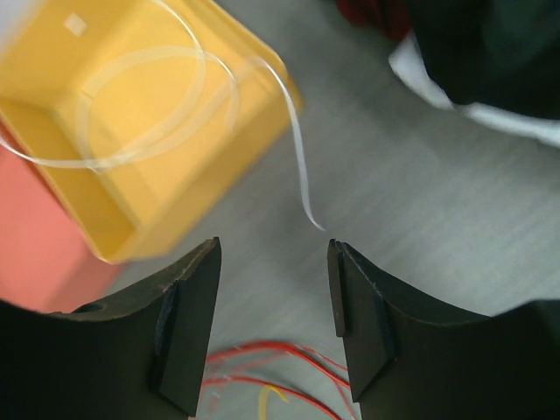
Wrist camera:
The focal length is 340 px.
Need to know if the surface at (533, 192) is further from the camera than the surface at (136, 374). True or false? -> True
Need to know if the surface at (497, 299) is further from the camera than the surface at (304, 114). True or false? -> False
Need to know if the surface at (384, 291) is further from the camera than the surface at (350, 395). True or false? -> False
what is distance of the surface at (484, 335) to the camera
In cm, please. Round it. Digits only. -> 4
